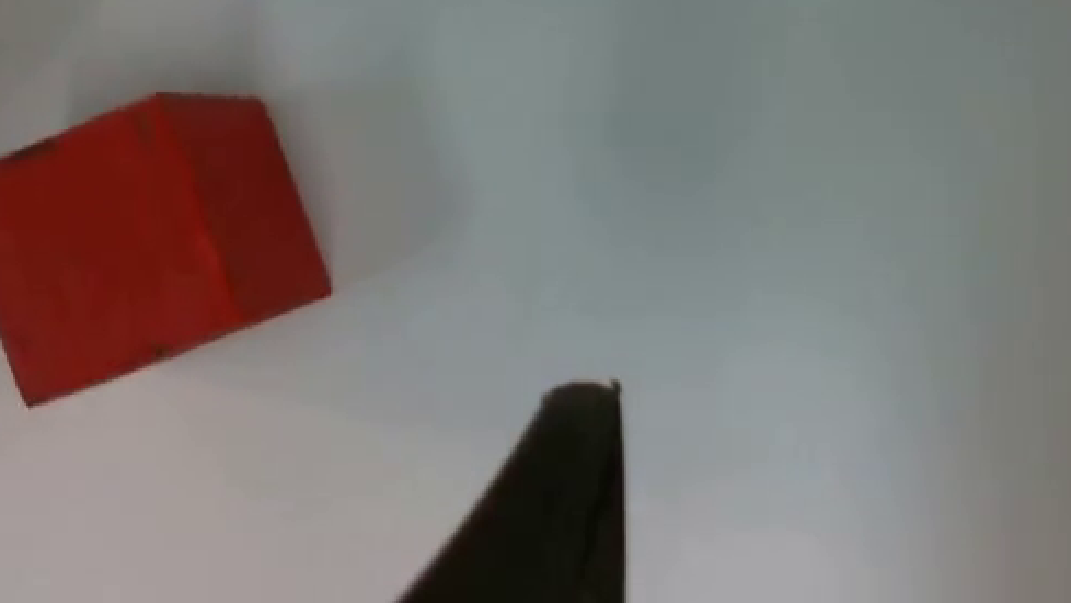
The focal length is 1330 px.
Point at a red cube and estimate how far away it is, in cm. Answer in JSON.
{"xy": [147, 231], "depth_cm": 26.5}
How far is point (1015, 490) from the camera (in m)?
0.292
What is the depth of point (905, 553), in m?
0.294
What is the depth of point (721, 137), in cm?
30.0
